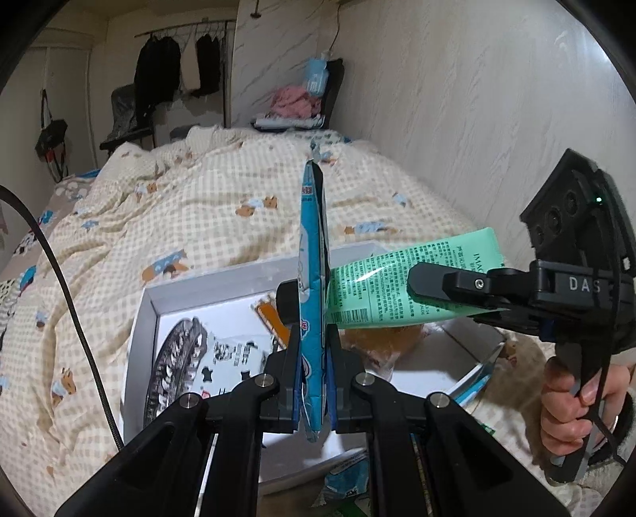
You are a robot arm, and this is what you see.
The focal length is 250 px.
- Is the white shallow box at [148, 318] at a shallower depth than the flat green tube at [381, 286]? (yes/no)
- No
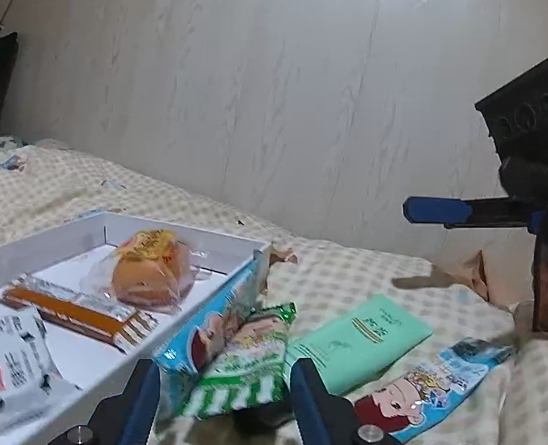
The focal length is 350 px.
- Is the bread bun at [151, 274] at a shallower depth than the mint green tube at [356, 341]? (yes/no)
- No
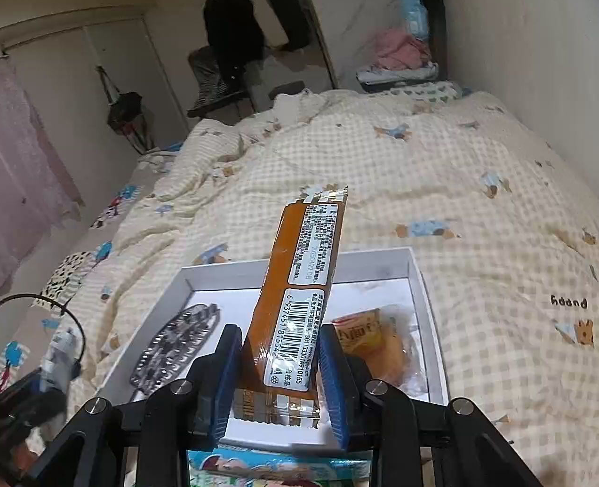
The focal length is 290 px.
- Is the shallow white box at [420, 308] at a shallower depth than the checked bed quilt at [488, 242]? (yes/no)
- Yes
